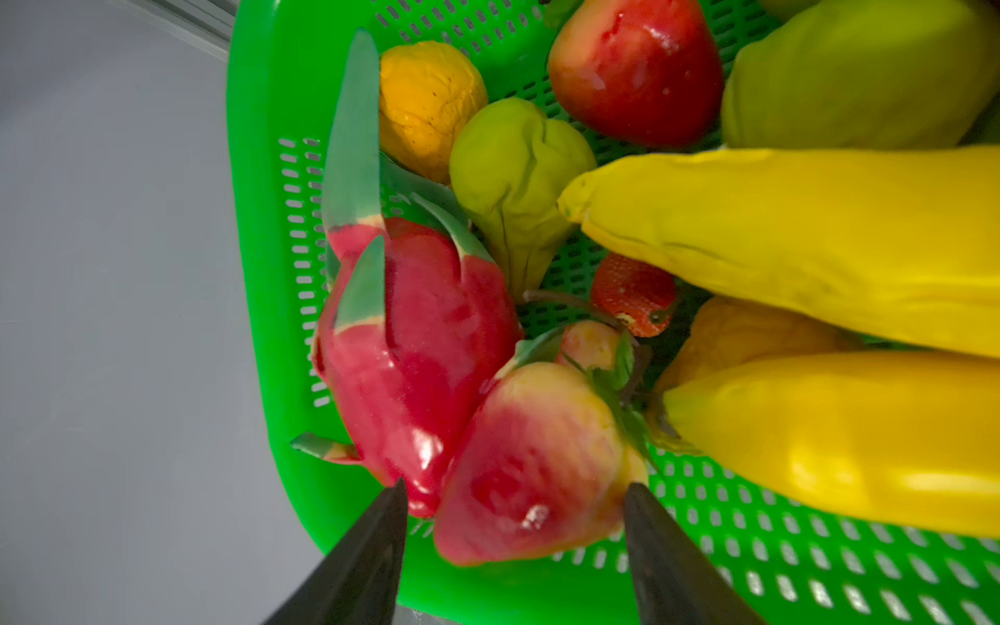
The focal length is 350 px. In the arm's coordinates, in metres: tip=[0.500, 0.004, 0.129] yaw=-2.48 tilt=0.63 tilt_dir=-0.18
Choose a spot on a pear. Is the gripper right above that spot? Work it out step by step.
Pear: at (509, 178)
Spot straight below the gripper: (512, 499)
Gap right in the image ≈ -0.019 m
Gap up in the image ≈ 0.100 m
Image right, in the arm's axes = (cos(yaw), sin(yaw)) = (cos(-2.48), sin(-2.48)) = (-0.789, -0.614)
Image up, in the arm's axes = (-sin(yaw), cos(yaw)) = (0.614, -0.789)
Move = gap right · image right + gap up · image up = -0.019 · (-0.789, -0.614) + 0.100 · (0.614, -0.789) = (0.076, -0.067) m
New position = tip + move = (0.500, 0.004) + (0.076, -0.067) = (0.576, -0.063) m
Length of the move = √(0.076² + (-0.067)²) = 0.101 m
Lined up (within 0.02 m)? 0.101 ≥ 0.02, so no
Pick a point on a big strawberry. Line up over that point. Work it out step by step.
Big strawberry: at (535, 466)
Spot straight below the gripper: (512, 499)
Gap right in the image ≈ 0.007 m
Gap up in the image ≈ 0.009 m
Image right, in the arm's axes = (cos(yaw), sin(yaw)) = (cos(-2.48), sin(-2.48)) = (-0.789, -0.614)
Image up, in the arm's axes = (-sin(yaw), cos(yaw)) = (0.614, -0.789)
Move = gap right · image right + gap up · image up = 0.007 · (-0.789, -0.614) + 0.009 · (0.614, -0.789) = (0.000, -0.011) m
New position = tip + move = (0.500, 0.004) + (0.000, -0.011) = (0.500, -0.007) m
Length of the move = √(0.000² + (-0.011)²) = 0.011 m
Lined up before moving (within 0.02 m)? 0.011 < 0.02, so yes
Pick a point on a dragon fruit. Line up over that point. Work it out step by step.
Dragon fruit: at (411, 346)
Spot straight below the gripper: (512, 499)
Gap right in the image ≈ -0.044 m
Gap up in the image ≈ 0.038 m
Image right, in the arm's axes = (cos(yaw), sin(yaw)) = (cos(-2.48), sin(-2.48)) = (-0.789, -0.614)
Image up, in the arm's axes = (-sin(yaw), cos(yaw)) = (0.614, -0.789)
Move = gap right · image right + gap up · image up = -0.044 · (-0.789, -0.614) + 0.038 · (0.614, -0.789) = (0.058, -0.003) m
New position = tip + move = (0.500, 0.004) + (0.058, -0.003) = (0.558, 0.001) m
Length of the move = √(0.058² + (-0.003)²) = 0.058 m
Lined up before moving (within 0.02 m)? 0.058 ≥ 0.02, so no
